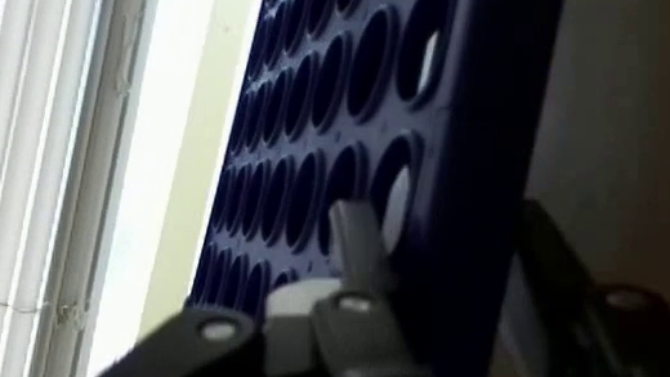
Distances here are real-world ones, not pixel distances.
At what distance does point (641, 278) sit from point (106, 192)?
0.490m

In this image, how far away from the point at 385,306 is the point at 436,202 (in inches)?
0.87

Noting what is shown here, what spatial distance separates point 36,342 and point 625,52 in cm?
53.4

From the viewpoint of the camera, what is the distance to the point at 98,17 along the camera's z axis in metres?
0.626

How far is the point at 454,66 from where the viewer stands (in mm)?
147

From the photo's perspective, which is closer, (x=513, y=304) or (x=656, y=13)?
(x=513, y=304)

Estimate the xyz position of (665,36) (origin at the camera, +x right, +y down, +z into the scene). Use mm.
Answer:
(80, -37, 233)

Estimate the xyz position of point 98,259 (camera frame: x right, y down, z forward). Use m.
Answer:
(-0.169, 0.051, 0.669)

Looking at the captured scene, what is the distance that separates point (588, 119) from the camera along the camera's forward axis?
10.13 inches

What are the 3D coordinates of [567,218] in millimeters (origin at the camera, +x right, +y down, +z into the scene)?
(62, 8, 259)

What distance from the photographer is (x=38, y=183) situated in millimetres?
644

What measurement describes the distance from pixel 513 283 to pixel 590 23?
0.136 m

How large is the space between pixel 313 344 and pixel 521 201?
41 millimetres

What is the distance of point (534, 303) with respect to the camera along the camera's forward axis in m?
0.140

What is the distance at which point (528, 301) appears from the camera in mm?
142

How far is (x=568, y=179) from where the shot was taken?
262 millimetres

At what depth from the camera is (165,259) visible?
664 mm

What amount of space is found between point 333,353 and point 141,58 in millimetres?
553

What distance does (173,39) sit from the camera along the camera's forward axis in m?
0.643
